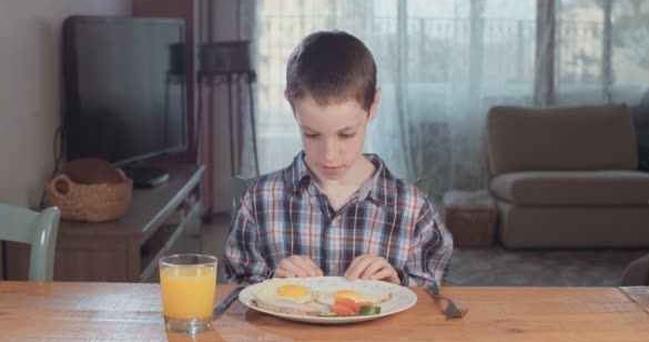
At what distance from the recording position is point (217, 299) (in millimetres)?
1348

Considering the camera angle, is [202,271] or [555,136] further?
[555,136]

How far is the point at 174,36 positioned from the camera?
15.7ft

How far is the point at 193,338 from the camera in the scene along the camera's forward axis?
1181 millimetres

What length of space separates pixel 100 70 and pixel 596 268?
105 inches

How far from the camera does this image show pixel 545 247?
17.3 feet

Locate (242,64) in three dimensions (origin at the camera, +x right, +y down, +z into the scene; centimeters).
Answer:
(-49, -63, 566)

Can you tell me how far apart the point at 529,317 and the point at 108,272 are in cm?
194

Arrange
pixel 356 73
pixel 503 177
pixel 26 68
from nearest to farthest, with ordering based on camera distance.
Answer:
pixel 356 73, pixel 26 68, pixel 503 177

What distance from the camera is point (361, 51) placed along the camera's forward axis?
1.55 m

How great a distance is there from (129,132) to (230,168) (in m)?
2.22

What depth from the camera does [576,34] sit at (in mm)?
6277

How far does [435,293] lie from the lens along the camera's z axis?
137cm

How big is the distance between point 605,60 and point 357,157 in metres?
5.05

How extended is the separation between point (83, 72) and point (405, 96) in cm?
299

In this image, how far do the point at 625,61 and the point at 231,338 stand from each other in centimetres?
562

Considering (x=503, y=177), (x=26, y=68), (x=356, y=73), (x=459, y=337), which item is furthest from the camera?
(x=503, y=177)

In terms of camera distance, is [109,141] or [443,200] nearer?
[109,141]

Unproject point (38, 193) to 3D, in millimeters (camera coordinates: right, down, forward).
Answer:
(-1055, 84, 3506)

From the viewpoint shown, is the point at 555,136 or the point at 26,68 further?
the point at 555,136

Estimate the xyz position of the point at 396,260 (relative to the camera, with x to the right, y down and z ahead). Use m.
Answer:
(0.13, 0.16, 1.72)

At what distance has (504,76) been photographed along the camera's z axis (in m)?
6.31

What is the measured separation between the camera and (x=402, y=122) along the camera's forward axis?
248 inches
